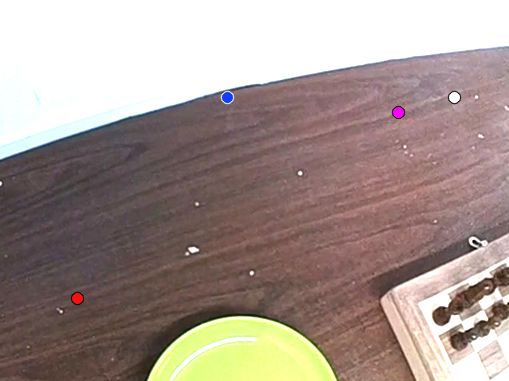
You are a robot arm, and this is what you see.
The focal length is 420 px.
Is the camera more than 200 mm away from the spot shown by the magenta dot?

Yes.

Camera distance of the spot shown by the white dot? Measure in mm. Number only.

553

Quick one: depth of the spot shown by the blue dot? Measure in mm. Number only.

479

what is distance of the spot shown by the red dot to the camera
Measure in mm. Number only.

323

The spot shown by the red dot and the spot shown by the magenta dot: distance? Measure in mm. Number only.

424

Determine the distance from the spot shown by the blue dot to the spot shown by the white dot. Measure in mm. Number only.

328

